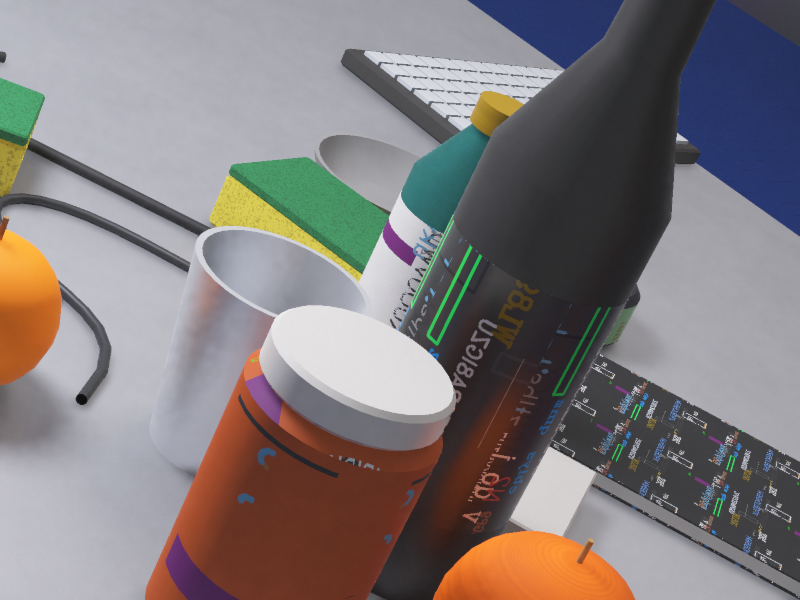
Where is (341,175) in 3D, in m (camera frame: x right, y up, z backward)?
(-0.036, 0.076, -1.083)

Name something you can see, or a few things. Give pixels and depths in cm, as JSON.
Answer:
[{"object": "jar", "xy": [310, 465], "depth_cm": 58.7}]

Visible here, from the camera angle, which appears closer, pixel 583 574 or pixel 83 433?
pixel 583 574

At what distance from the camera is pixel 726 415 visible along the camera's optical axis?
1030mm

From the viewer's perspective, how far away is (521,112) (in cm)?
67.1

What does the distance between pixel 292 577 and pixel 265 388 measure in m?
0.066

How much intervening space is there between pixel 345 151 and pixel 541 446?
16.61 inches

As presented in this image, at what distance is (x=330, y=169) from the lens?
107.4 cm

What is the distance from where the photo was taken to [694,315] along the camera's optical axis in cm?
114.9

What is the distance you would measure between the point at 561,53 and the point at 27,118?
3527mm

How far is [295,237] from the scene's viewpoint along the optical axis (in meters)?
0.931

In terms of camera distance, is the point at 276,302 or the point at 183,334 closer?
the point at 183,334

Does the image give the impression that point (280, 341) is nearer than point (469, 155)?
Yes

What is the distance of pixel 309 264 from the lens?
0.766m

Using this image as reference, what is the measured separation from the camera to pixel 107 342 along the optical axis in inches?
31.37

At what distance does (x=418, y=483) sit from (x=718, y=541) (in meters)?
0.311

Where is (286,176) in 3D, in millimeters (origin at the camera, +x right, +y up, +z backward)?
(-62, 67, -966)

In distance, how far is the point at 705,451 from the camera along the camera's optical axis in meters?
0.951
